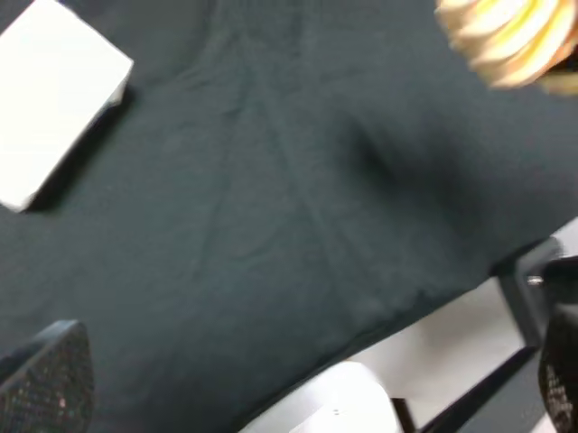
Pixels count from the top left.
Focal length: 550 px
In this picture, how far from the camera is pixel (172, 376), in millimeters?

347 millimeters

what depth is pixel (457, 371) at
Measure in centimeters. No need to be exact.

50 centimeters

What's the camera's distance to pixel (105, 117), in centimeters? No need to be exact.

36 centimeters

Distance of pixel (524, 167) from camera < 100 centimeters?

Yes

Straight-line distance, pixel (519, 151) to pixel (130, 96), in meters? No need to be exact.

0.41 meters

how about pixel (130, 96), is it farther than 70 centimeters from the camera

No

